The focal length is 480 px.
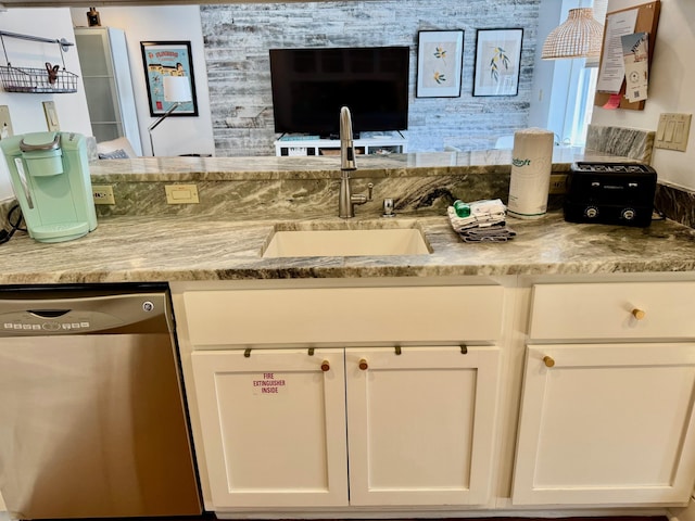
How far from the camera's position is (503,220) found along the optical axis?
54.9 inches

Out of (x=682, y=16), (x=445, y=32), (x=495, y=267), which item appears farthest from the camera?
(x=445, y=32)

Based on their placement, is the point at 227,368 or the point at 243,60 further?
the point at 243,60

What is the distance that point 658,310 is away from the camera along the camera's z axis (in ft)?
4.01

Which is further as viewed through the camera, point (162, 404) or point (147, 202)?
point (147, 202)

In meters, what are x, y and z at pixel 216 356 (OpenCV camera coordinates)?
(-0.34, 0.25, 1.27)

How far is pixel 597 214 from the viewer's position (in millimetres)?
1479

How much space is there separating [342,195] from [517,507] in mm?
1131

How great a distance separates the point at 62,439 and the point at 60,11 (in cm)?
179

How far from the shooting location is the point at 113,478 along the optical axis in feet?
4.63

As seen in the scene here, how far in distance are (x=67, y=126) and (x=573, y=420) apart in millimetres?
2254

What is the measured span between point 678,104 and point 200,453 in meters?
1.76

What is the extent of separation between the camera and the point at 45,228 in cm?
144

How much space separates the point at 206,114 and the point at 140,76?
2.67 feet

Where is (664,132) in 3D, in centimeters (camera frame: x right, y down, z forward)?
(99, -40, 152)

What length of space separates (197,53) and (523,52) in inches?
137

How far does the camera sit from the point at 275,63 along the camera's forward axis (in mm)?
5152

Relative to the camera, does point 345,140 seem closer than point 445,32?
Yes

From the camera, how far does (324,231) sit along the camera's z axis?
164cm

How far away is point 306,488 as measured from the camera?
1.42m

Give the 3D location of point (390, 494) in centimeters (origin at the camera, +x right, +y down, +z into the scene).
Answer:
(13, 69, 142)

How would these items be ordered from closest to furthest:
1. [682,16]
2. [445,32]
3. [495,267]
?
1. [495,267]
2. [682,16]
3. [445,32]

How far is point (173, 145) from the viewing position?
5.59 meters
